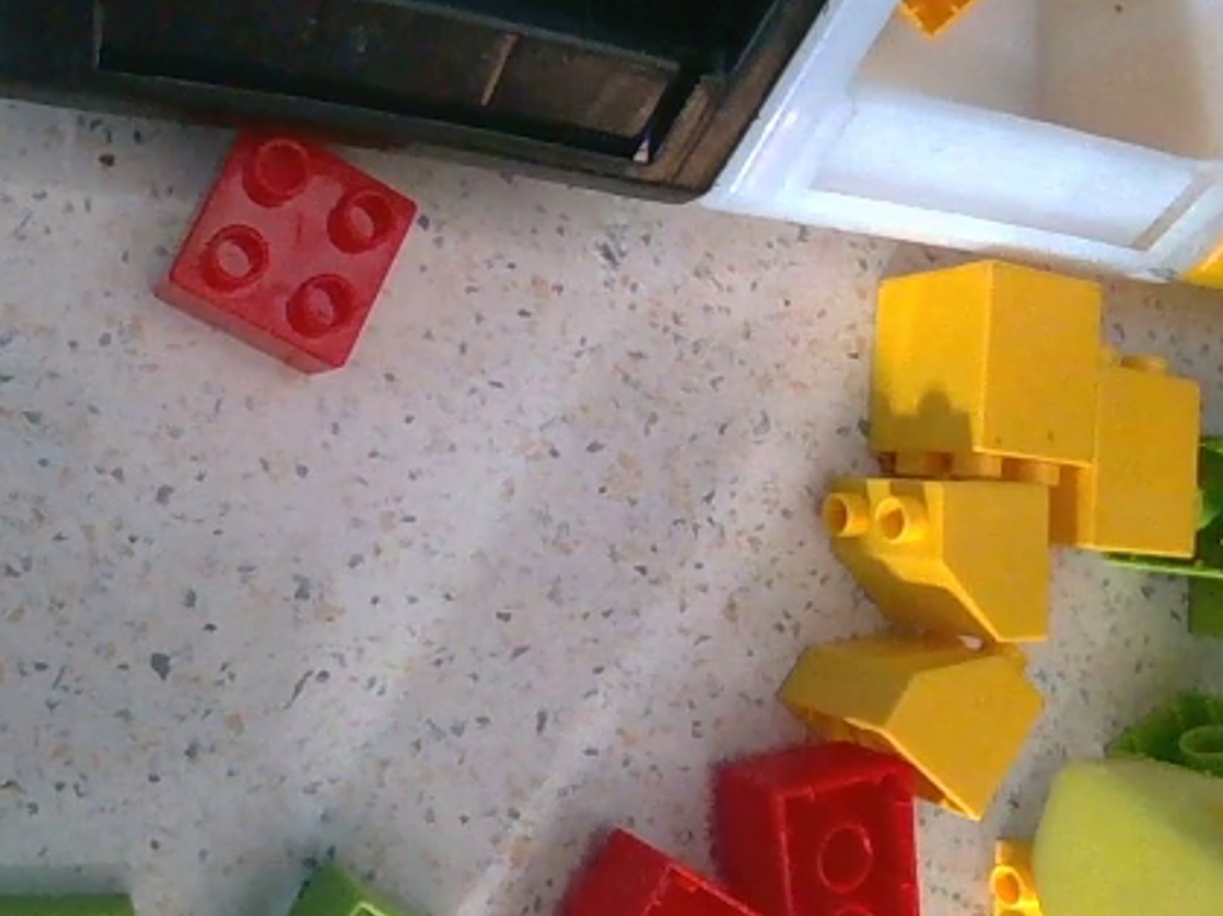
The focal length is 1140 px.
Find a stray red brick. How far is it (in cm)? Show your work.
Position in the image: (290, 249)
Opposite edges: (245, 340), (340, 155)
Span in the image = √((340 − 245)² + (340 − 155)²) = 208 px
Actual span ≈ 3.4 cm
Distance = focal length × actual span / span in the image = 1140 × 3.4 / 208 = 18.6 cm
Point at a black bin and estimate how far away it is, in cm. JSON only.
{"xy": [342, 36], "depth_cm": 16.7}
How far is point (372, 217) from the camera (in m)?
0.19
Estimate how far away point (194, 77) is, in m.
0.17
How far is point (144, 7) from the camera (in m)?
0.16
